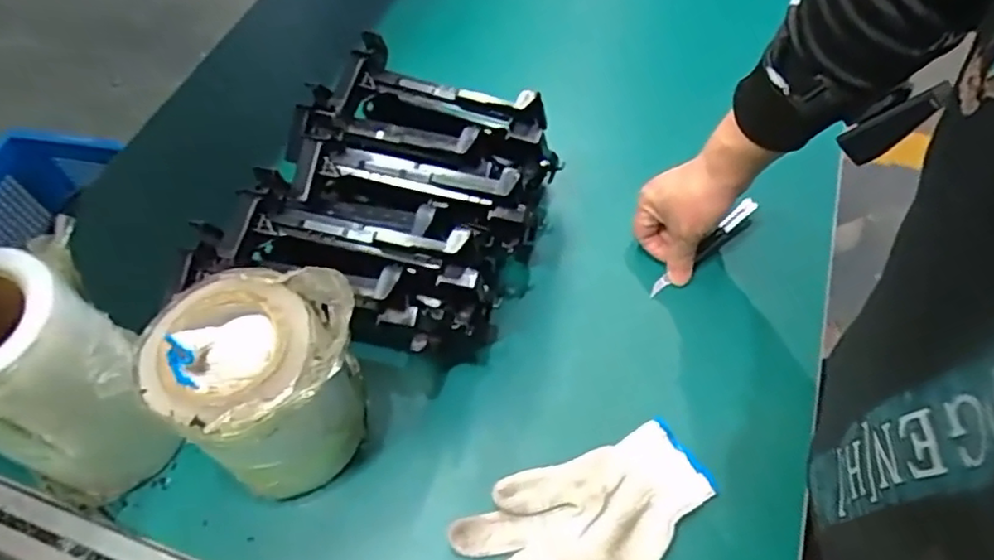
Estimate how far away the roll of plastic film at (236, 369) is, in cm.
49.2
